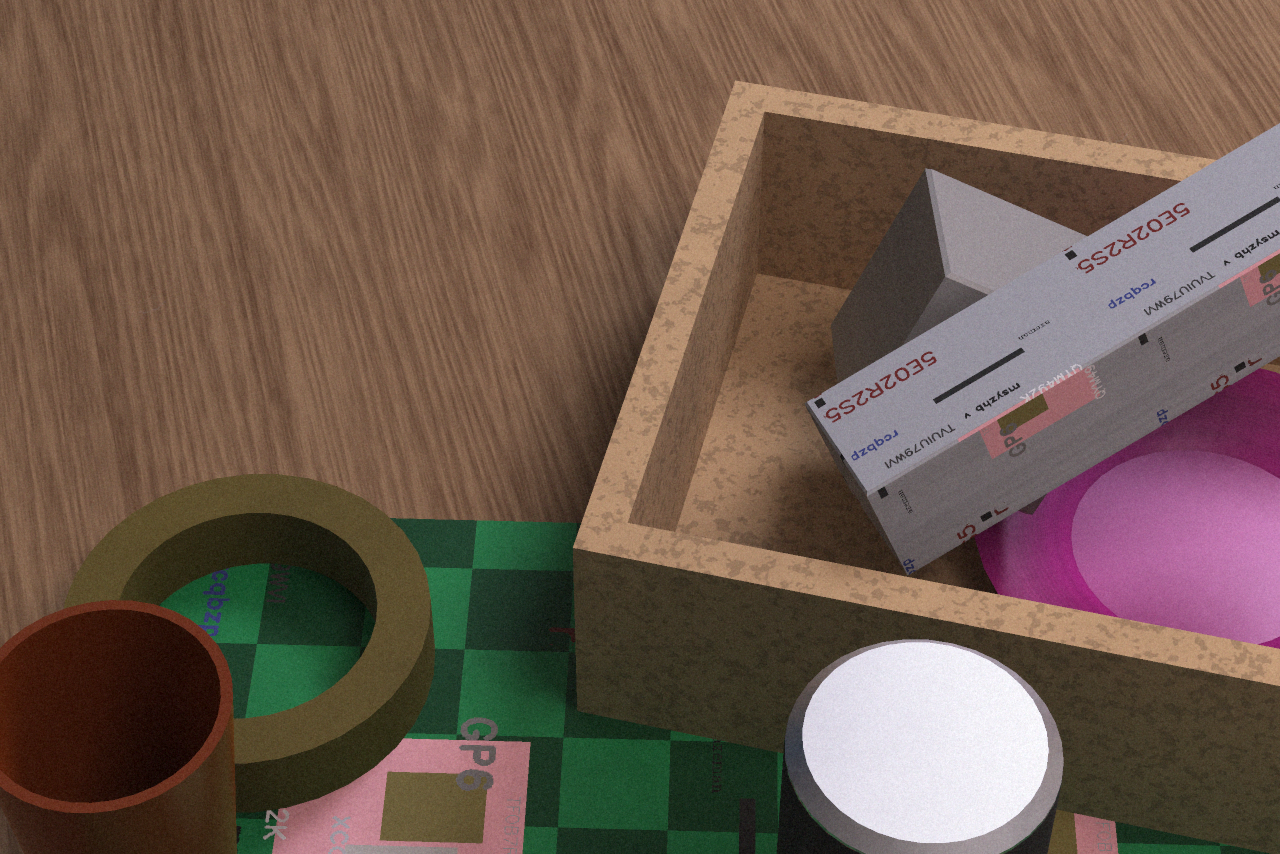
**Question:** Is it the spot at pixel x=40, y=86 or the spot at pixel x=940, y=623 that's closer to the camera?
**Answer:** Should be the spot at pixel x=940, y=623.

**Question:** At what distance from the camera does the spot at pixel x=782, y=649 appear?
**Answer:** About 75.5 centimetres.

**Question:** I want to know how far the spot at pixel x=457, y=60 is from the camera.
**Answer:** I'd say 100.1 centimetres.

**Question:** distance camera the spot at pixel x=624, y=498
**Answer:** I'd estimate 75.7 centimetres.

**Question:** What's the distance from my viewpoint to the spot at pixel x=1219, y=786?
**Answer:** 75.1 centimetres or so.

